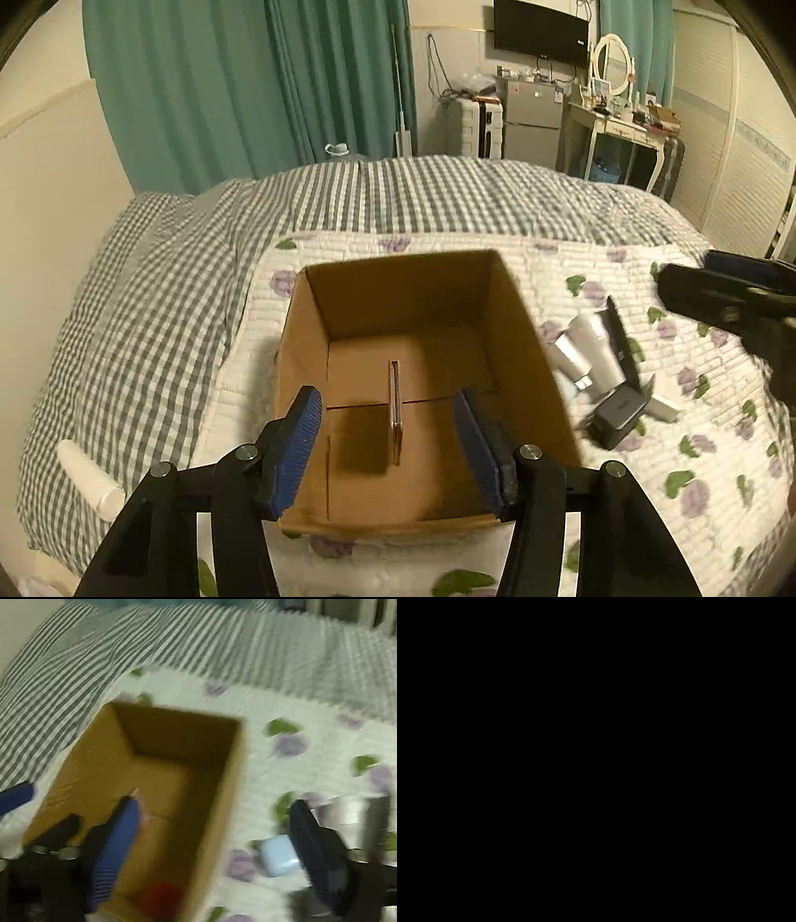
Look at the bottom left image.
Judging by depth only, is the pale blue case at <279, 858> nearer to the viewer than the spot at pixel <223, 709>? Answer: yes
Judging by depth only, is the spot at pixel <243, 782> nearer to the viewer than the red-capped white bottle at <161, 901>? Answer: no
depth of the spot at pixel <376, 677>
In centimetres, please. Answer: ~36.9 cm
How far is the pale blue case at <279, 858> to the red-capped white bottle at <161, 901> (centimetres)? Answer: ~13.9 cm
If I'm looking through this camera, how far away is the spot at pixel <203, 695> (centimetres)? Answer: ~42.5 cm
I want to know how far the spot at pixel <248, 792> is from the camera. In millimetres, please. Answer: ~340 mm
